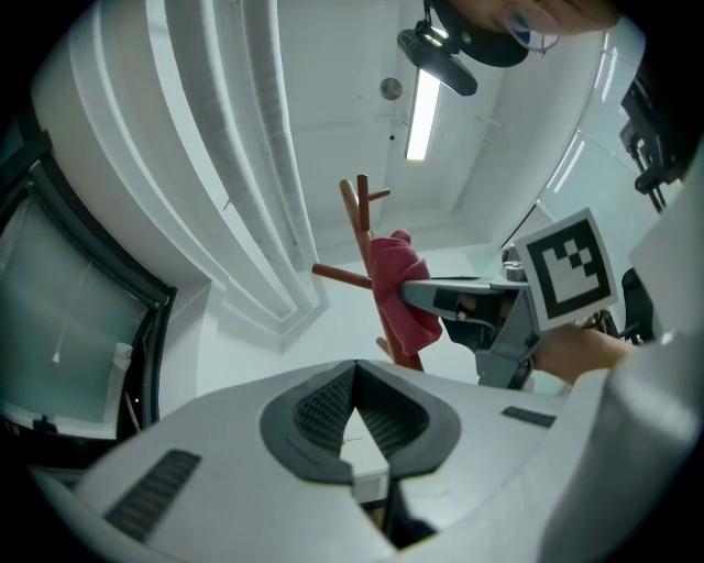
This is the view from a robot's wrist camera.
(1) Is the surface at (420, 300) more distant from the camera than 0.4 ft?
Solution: Yes.
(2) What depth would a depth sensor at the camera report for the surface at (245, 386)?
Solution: About 0.2 ft.
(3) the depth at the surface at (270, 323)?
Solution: About 4.6 ft.
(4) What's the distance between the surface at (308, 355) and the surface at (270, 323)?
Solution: About 1.5 ft.
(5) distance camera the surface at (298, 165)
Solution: About 4.9 ft.
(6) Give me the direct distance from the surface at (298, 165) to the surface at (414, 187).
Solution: About 5.0 ft.
